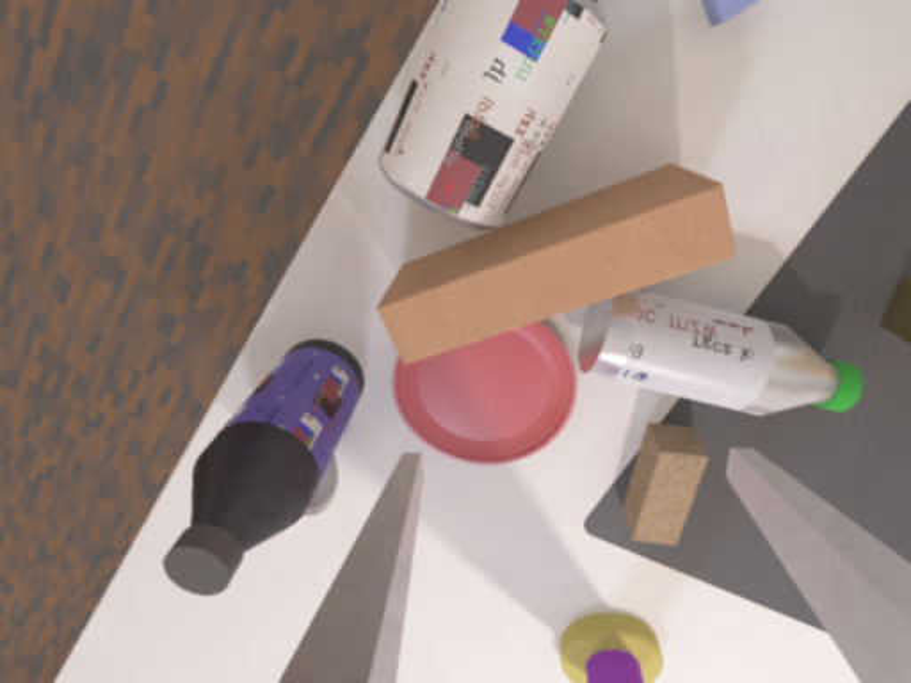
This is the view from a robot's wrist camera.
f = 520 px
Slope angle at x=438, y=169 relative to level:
7 deg
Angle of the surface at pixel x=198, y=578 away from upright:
90 deg
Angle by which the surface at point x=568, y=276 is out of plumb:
90 deg
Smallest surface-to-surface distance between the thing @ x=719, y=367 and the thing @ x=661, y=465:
3.9 cm
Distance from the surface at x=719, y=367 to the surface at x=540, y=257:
12.8 cm
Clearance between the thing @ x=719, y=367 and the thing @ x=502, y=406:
0.9 cm
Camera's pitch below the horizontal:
64 deg
